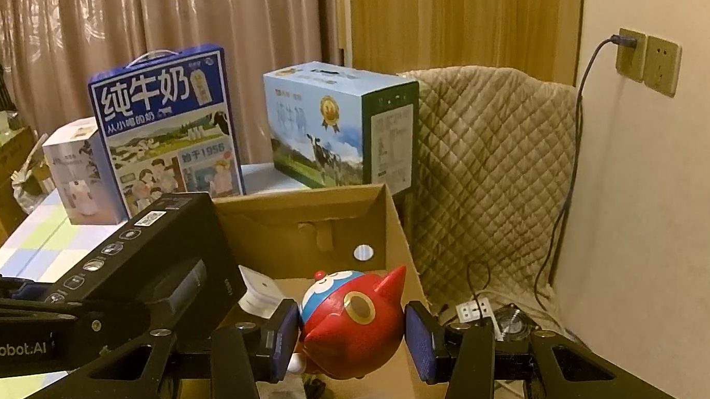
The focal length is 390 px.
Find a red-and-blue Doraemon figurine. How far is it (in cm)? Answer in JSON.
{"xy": [350, 312], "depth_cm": 12.7}
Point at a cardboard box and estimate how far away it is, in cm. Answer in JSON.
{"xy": [345, 126], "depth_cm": 56.7}
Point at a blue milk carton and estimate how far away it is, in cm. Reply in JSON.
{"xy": [164, 114], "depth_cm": 54.8}
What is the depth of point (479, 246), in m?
0.846
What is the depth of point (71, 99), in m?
1.459
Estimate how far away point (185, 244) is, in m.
0.207
